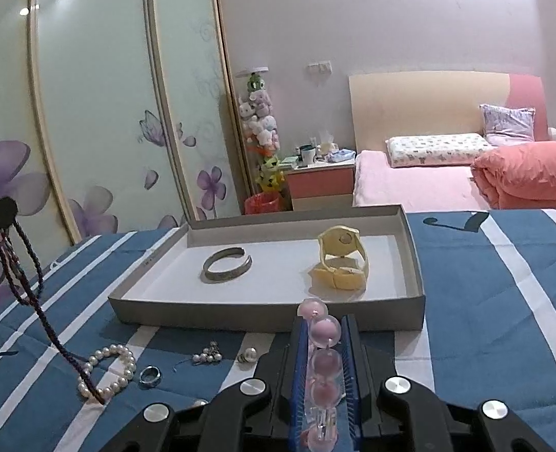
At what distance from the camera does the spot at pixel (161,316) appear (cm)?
30.0 cm
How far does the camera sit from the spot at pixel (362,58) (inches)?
76.5 in
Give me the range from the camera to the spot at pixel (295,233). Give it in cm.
43.7 cm
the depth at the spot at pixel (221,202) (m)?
2.120 m
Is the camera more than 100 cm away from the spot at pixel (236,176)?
Yes
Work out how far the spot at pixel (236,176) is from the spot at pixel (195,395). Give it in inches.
86.9 in
